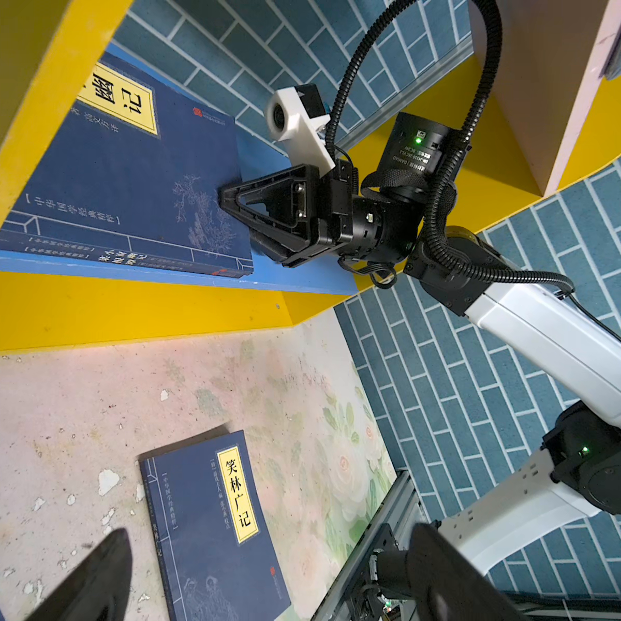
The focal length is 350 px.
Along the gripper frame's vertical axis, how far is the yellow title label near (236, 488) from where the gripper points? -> Down by 0.234 m.
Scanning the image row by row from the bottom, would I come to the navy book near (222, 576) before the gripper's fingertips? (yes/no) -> Yes.
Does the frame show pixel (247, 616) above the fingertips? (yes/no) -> No.
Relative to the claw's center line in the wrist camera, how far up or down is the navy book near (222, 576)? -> Down by 0.270 m.
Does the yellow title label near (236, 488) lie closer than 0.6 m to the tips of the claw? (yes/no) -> Yes.
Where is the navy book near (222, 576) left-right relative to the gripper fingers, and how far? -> Left by 0.045 m.
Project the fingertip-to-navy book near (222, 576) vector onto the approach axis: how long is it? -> Approximately 0.154 m.
